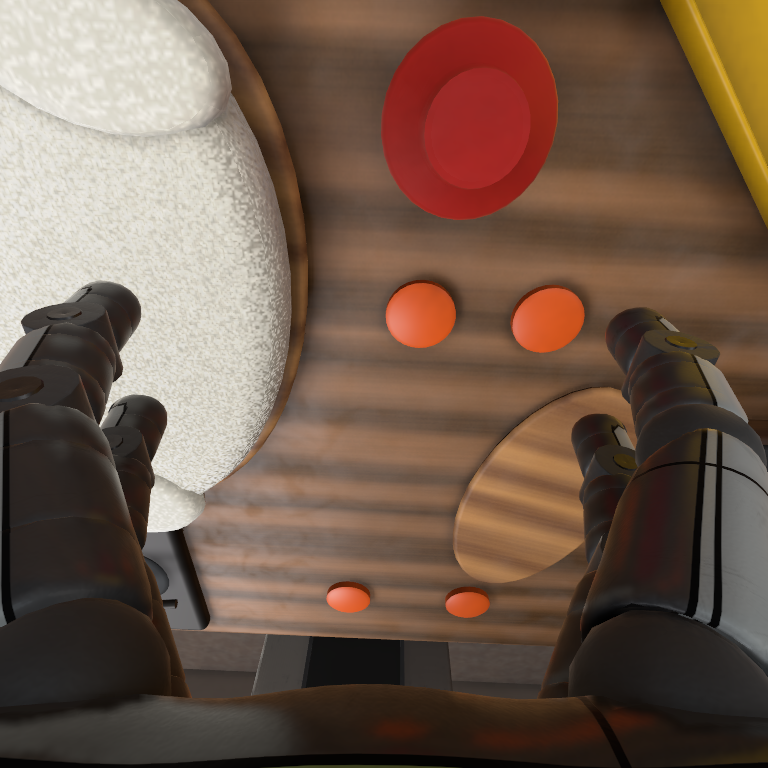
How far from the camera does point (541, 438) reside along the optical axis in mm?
324

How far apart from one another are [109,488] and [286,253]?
20.1cm

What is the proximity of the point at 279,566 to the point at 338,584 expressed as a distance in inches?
2.40

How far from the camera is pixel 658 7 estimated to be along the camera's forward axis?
20.0cm

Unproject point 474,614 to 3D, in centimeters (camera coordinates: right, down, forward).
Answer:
(9.2, 23.4, 44.8)

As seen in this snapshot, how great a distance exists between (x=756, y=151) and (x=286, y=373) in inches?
10.92

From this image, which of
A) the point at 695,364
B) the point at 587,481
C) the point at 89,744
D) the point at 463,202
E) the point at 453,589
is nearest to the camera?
the point at 89,744

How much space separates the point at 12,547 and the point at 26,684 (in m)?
0.016

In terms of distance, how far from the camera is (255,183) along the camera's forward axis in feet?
0.687

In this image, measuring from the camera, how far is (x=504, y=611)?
0.458 meters

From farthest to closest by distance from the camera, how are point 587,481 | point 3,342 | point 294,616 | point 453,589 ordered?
point 294,616 > point 453,589 > point 3,342 > point 587,481

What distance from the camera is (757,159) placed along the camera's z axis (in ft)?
0.697

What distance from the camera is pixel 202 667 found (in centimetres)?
201.2

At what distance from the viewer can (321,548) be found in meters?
0.411

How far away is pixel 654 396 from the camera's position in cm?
8.8

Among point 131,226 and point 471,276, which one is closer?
point 131,226

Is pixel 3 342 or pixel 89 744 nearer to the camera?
pixel 89 744

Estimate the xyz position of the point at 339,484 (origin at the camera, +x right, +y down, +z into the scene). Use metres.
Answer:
(-0.037, 0.083, 0.366)

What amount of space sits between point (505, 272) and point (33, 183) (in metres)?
0.243

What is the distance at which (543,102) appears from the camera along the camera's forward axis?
0.141 metres

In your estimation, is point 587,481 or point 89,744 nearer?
point 89,744

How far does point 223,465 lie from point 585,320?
0.255 metres

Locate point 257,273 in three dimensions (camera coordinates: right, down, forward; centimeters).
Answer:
(-6.4, -5.6, 22.4)
